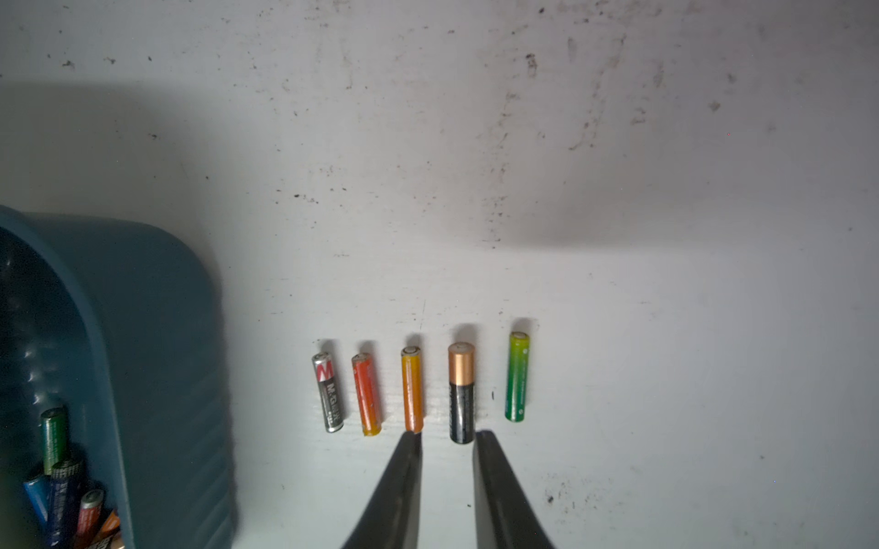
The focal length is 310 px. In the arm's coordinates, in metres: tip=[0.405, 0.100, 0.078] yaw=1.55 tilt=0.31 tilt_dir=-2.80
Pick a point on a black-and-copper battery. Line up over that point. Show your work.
Black-and-copper battery: at (462, 351)
Where the gripper would land: (454, 360)
Offset right in the picture ≈ 0.004 m
Offset up in the picture ≈ 0.004 m
Picture right, in the arm's axes = (cos(yaw), sin(yaw)) = (cos(1.55), sin(1.55)) = (0.021, 1.000)
Picture up, in the arm's axes = (-sin(yaw), cos(yaw)) = (-1.000, 0.021)
Move = offset right · picture right + offset up · picture up = 0.004 · (0.021, 1.000) + 0.004 · (-1.000, 0.021) = (-0.004, 0.004) m
Target = tip + move = (0.405, 0.100) + (-0.004, 0.004) = (0.401, 0.104) m
Distance to move = √((-0.004)² + 0.004²) = 0.006 m
Lined up to begin with (within 0.02 m)? 0.006 < 0.02, so yes
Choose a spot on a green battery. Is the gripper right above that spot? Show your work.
Green battery: at (520, 341)
Where the gripper would land: (454, 360)
Offset right in the picture ≈ 0.033 m
Offset up in the picture ≈ 0.009 m
Picture right, in the arm's axes = (cos(yaw), sin(yaw)) = (cos(1.55), sin(1.55)) = (0.021, 1.000)
Picture up, in the arm's axes = (-sin(yaw), cos(yaw)) = (-1.000, 0.021)
Move = offset right · picture right + offset up · picture up = 0.033 · (0.021, 1.000) + 0.009 · (-1.000, 0.021) = (-0.008, 0.033) m
Target = tip + move = (0.405, 0.100) + (-0.008, 0.033) = (0.397, 0.133) m
Distance to move = √((-0.008)² + 0.033²) = 0.034 m
Lined up (within 0.02 m)? 0.034 ≥ 0.02, so no
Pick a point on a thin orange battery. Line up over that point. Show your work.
Thin orange battery: at (364, 374)
Where the gripper would land: (454, 360)
Offset right in the picture ≈ -0.048 m
Offset up in the picture ≈ -0.012 m
Picture right, in the arm's axes = (cos(yaw), sin(yaw)) = (cos(1.55), sin(1.55)) = (0.021, 1.000)
Picture up, in the arm's axes = (-sin(yaw), cos(yaw)) = (-1.000, 0.021)
Move = offset right · picture right + offset up · picture up = -0.048 · (0.021, 1.000) + (-0.012) · (-1.000, 0.021) = (0.011, -0.048) m
Target = tip + move = (0.405, 0.100) + (0.011, -0.048) = (0.416, 0.052) m
Distance to move = √(0.011² + (-0.048)²) = 0.049 m
Lined up to begin with (within 0.02 m)? 0.049 ≥ 0.02, so no
